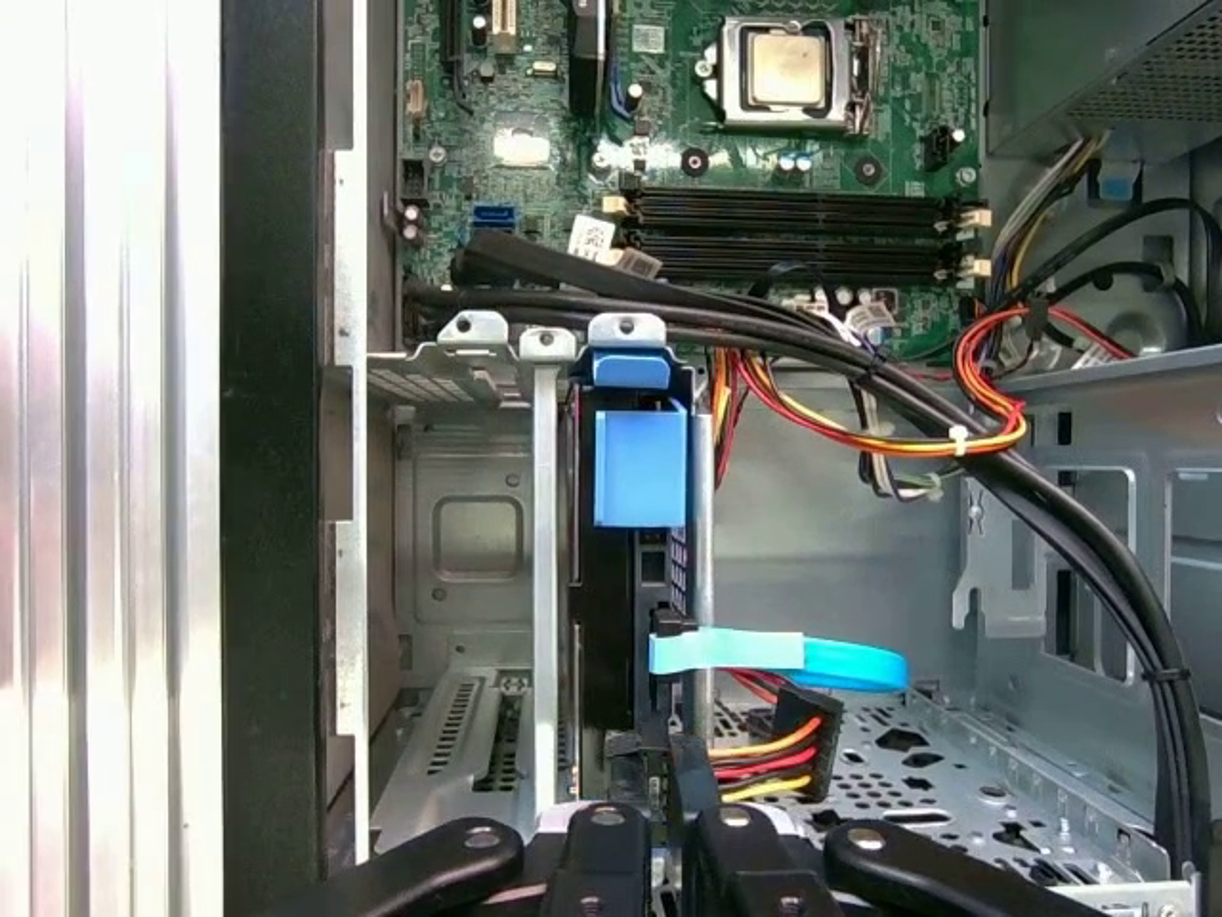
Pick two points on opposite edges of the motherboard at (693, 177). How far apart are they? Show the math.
Real span ≈ 24.2 cm
Edge pixels: (400, 177), (976, 177)
Span in pixels = 976 − 400 = 576 px
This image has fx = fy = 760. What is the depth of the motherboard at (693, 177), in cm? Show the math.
Depth = focal length × real span / span in pixels = 760 × 24.2 / 576 = 31.9 cm
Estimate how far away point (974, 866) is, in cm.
9.9
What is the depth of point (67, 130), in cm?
30.8
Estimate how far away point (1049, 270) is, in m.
0.31
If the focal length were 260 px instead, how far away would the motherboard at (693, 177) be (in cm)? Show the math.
Depth = focal length × real span / span in pixels = 260 × 24.2 / 576 = 10.9 cm
